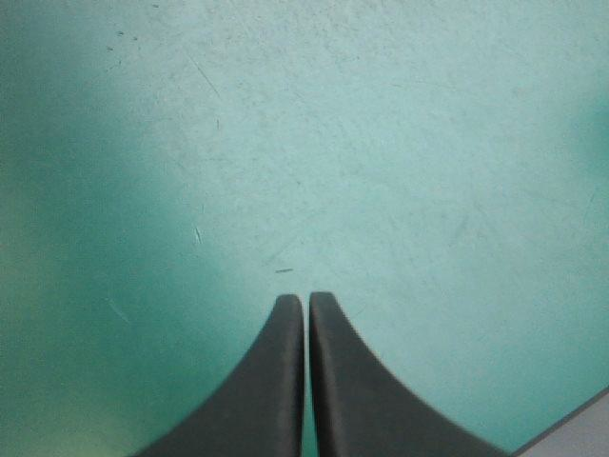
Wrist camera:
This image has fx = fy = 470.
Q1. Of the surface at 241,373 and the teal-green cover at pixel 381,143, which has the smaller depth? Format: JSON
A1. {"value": "surface at 241,373"}

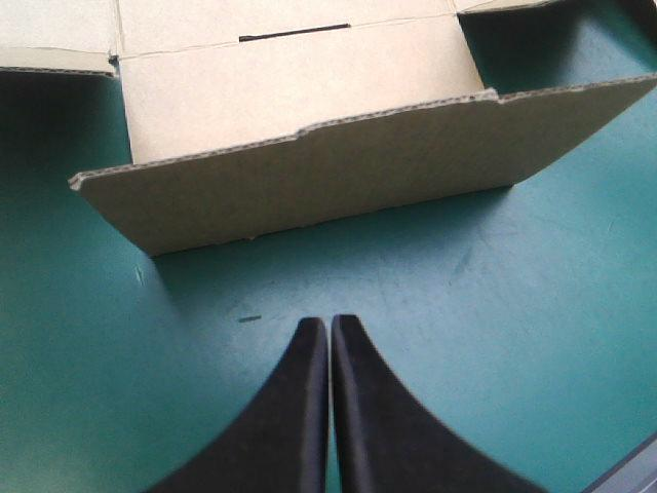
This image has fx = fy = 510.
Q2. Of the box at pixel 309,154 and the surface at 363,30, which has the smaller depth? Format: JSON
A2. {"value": "box at pixel 309,154"}

